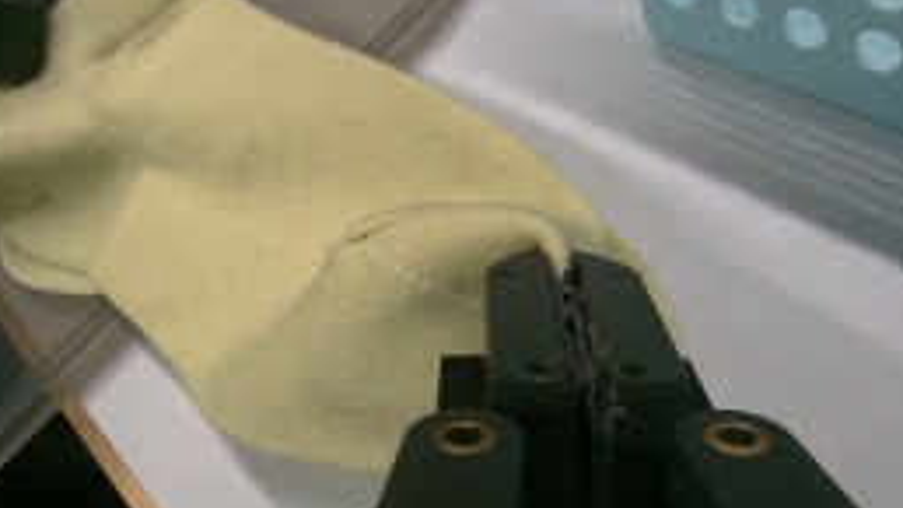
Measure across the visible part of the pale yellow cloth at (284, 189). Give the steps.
Actual size ≈ 7.6 cm
Edges: (166, 352), (376, 63)
Apparent size = √((376 - 166)² + (352 - 63)²) = 357 px
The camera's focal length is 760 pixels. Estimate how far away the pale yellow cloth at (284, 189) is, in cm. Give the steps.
Distance from the camera = focal length · actual size / apparent size = 760 · 7.6 / 357 = 16.2 cm
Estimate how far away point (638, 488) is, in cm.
7.5
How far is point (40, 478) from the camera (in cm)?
18.0
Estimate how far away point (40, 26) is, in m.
0.183
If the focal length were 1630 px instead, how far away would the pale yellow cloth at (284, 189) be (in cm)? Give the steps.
Distance from the camera = focal length · actual size / apparent size = 1630 · 7.6 / 357 = 34.7 cm
